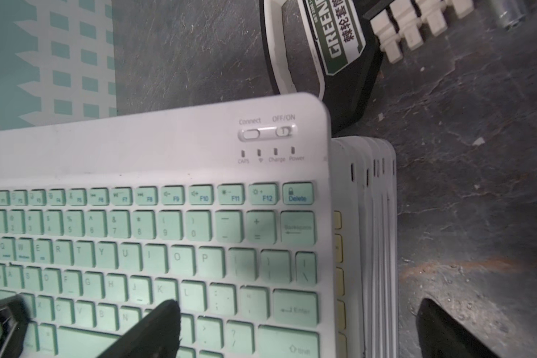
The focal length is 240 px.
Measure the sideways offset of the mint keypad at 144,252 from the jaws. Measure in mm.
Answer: 81 millimeters to the left.
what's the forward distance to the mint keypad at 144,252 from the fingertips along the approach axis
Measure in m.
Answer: 0.035 meters.
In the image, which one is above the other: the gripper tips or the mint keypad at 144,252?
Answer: The mint keypad at 144,252.
